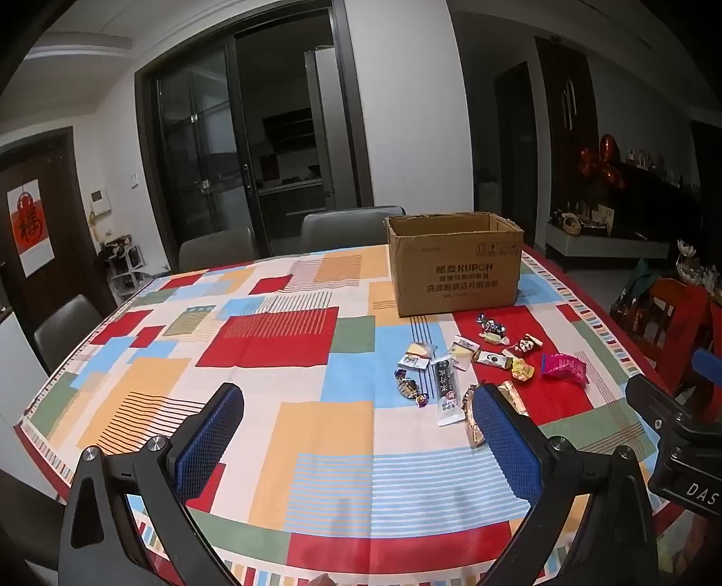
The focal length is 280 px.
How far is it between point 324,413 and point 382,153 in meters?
1.433

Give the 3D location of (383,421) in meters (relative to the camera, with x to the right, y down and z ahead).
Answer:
(0.031, 0.140, 0.316)

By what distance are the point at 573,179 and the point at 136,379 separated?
3.208 m

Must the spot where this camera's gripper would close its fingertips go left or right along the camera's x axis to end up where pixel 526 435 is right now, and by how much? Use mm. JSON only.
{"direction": "right", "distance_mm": 52}

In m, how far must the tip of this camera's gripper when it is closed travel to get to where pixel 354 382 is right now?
0.259

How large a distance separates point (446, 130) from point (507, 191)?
2.307 meters

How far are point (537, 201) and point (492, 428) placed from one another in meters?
3.103

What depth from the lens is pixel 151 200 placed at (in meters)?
1.505

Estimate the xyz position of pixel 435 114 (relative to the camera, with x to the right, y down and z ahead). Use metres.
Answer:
(0.426, -1.060, 1.217)

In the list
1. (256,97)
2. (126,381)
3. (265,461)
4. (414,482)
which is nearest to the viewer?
(414,482)

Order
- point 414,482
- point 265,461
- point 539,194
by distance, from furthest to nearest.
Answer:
point 539,194, point 265,461, point 414,482

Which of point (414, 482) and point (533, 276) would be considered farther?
point (533, 276)

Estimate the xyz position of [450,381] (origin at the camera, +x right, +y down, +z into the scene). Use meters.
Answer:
(0.118, 0.095, 0.334)

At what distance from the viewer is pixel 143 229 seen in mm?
1617

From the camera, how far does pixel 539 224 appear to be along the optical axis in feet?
7.786

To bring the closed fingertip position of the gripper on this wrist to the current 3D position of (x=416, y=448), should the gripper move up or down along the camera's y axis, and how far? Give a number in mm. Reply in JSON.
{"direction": "down", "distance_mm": 124}

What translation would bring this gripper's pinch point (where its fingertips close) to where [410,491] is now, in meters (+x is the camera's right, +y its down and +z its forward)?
(0.053, 0.152, 0.101)

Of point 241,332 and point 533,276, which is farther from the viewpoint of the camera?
point 533,276

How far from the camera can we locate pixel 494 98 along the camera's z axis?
2.523m

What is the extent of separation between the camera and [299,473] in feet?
0.866

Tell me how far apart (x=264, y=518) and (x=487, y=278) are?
1.588 feet

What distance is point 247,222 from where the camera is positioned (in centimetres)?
172.1

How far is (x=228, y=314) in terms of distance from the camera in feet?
1.965

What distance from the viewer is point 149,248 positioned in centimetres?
169.9

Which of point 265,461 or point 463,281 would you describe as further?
point 463,281

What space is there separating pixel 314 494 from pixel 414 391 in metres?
0.174

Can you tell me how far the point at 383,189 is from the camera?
1476 mm
